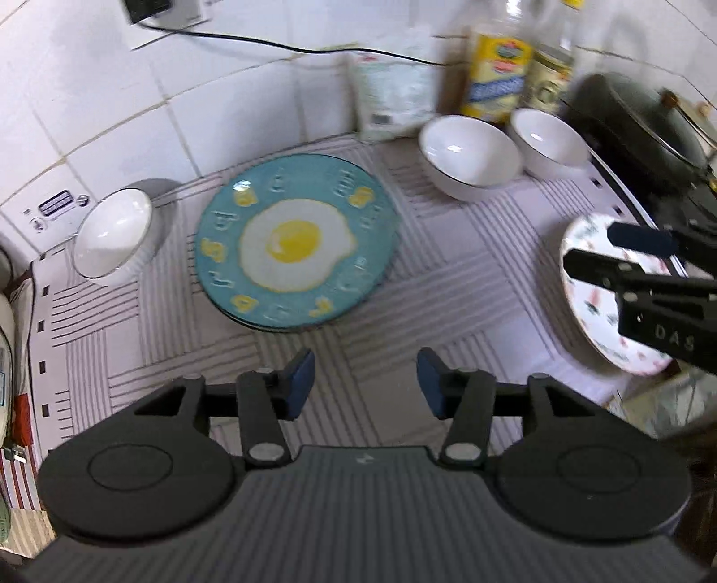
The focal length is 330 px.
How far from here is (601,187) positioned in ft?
1.311

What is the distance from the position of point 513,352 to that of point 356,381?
0.485 ft

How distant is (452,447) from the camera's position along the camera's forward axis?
0.205ft

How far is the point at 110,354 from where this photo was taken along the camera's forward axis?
27.4 cm

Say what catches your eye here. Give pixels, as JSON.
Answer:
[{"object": "white patterned plate", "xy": [613, 309]}, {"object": "dark pot", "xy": [641, 130]}]

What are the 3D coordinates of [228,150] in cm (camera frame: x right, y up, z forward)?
(-16.3, 16.2, 37.0)

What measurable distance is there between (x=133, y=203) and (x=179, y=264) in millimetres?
91

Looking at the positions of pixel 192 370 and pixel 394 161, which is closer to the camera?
pixel 192 370

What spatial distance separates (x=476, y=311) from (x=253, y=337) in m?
0.207

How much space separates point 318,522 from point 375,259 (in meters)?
0.254

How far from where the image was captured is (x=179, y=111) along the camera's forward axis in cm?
29.5

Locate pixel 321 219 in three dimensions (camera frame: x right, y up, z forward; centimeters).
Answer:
(-3.9, 6.1, 32.4)

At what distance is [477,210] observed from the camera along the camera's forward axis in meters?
0.363

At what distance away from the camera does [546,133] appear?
39.0cm

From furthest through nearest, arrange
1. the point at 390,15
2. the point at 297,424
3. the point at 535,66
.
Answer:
the point at 535,66 → the point at 390,15 → the point at 297,424

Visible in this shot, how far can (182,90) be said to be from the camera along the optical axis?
276 mm

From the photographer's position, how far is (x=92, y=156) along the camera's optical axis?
0.271 meters

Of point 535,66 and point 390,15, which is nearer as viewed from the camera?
point 390,15
